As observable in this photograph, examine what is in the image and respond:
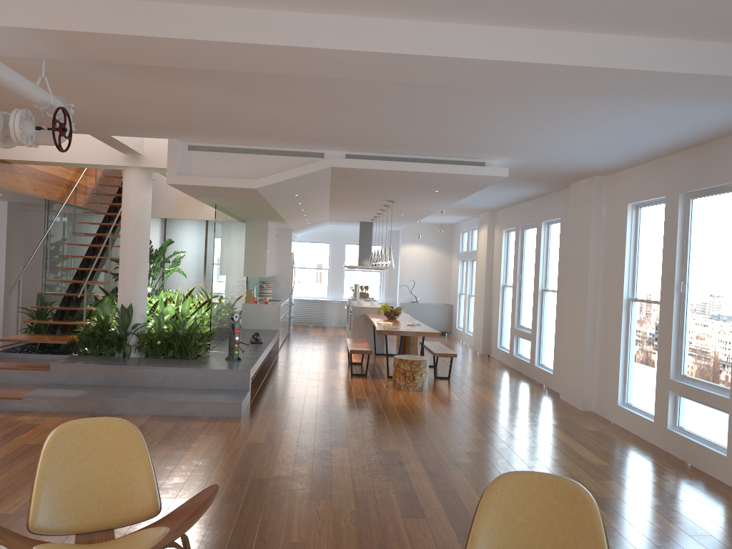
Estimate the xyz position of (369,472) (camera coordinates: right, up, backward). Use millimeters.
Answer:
(29, -1482, -4754)

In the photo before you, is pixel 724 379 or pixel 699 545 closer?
pixel 699 545

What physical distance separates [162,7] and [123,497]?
7.79 feet

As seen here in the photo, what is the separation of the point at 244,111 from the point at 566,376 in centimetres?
513

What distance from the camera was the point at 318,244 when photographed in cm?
1639

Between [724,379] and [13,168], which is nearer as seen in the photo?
[724,379]

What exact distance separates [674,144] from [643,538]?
130 inches

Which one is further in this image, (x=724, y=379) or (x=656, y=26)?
(x=724, y=379)

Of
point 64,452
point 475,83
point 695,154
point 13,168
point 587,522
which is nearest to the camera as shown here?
point 587,522

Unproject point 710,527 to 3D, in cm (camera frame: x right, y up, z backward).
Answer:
(216, -159, -399)

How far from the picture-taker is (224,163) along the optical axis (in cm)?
640

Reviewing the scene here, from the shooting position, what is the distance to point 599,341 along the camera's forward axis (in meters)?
7.21

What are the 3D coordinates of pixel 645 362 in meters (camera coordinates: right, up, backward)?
(2.78, -0.88, -6.32)

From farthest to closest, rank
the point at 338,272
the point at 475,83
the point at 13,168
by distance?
the point at 338,272 > the point at 13,168 > the point at 475,83

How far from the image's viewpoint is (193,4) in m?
3.16

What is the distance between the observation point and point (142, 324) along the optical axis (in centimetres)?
745

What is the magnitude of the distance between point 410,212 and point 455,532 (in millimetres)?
7714

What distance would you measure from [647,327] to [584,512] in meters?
4.39

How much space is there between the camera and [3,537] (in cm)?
234

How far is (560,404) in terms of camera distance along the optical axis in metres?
7.59

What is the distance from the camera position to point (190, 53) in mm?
3373

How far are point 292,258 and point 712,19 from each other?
11.2 m

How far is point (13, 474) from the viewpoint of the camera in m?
4.35
